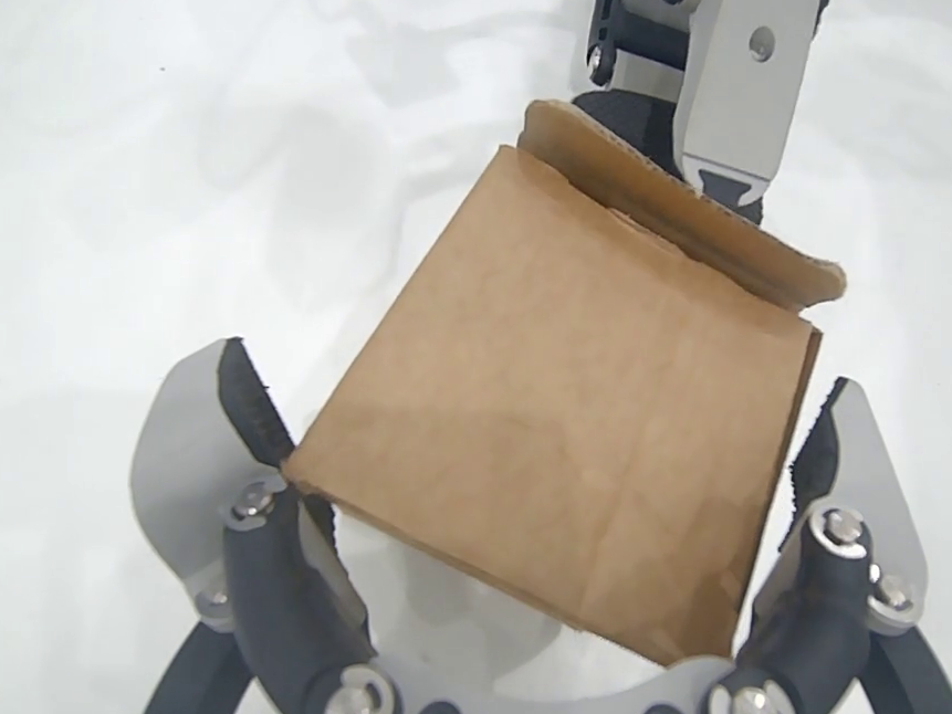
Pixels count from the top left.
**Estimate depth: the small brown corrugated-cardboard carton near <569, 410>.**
9.8 centimetres.

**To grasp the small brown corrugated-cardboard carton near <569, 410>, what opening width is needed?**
8.0 centimetres.

